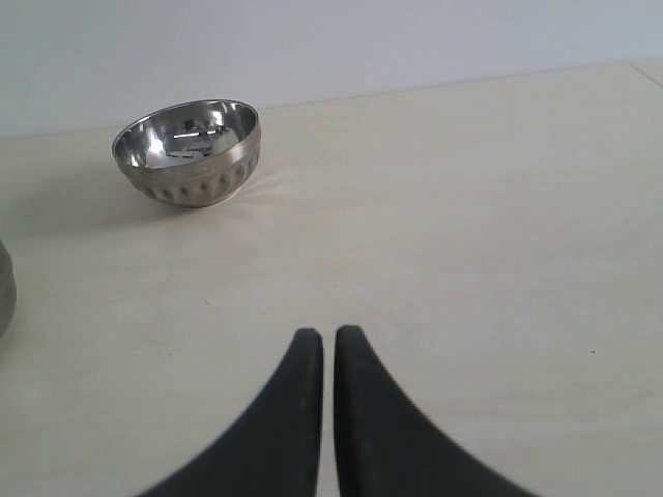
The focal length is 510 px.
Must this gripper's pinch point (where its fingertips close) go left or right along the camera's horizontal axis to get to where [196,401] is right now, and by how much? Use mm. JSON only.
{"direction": "left", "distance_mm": 82}

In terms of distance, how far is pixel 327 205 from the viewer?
473 millimetres

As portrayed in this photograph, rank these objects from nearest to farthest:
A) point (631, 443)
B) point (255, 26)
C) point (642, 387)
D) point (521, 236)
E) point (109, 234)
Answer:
point (631, 443)
point (642, 387)
point (521, 236)
point (109, 234)
point (255, 26)

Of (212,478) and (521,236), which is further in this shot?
(521,236)

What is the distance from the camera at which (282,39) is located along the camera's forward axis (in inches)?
24.41

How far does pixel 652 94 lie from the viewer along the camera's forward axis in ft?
1.879

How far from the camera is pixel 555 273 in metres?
0.366

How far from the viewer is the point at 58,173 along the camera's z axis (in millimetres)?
593

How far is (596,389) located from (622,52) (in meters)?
0.517

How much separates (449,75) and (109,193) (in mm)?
430

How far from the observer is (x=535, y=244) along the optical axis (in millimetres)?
393

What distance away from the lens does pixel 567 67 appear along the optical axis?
2.140ft

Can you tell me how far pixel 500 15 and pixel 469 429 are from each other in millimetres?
506

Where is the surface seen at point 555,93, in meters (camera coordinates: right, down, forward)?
(0.265, -0.159, 0.604)

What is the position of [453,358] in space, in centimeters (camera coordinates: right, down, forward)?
(7.6, 8.0, 31.8)

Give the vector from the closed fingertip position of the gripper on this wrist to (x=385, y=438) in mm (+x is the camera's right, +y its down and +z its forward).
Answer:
(8, -2, -48)

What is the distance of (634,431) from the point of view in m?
0.267

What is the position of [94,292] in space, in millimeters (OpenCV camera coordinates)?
(-189, 51, 412)

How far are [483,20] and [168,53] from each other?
381 millimetres

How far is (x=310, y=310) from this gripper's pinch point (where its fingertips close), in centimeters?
24.8

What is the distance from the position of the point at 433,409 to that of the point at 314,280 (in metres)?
0.138

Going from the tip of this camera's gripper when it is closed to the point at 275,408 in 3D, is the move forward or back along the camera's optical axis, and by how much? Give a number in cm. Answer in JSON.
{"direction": "back", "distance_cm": 3.9}

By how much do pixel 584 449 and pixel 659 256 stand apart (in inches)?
6.91

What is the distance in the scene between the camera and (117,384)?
13.17 inches

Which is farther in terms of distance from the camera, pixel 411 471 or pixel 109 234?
pixel 109 234

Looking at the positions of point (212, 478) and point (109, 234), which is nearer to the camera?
point (212, 478)

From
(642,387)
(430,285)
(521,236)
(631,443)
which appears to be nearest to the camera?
(631,443)
